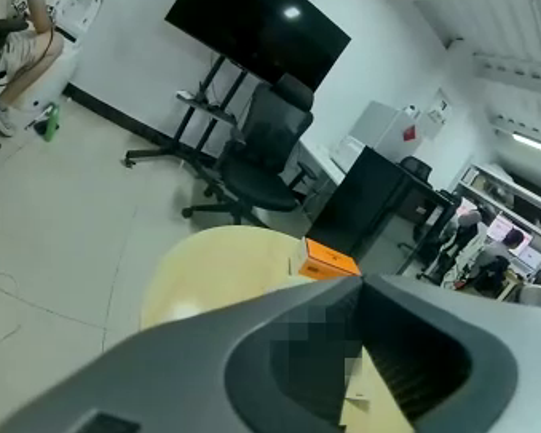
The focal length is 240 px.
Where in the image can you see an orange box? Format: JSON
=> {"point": [326, 259]}
